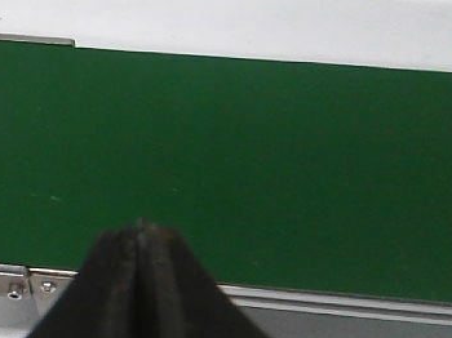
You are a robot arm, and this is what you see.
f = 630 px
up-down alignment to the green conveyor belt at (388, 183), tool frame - down by 0.074 m
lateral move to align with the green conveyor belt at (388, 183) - right by 0.138 m
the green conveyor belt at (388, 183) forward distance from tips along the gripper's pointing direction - 0.207 m
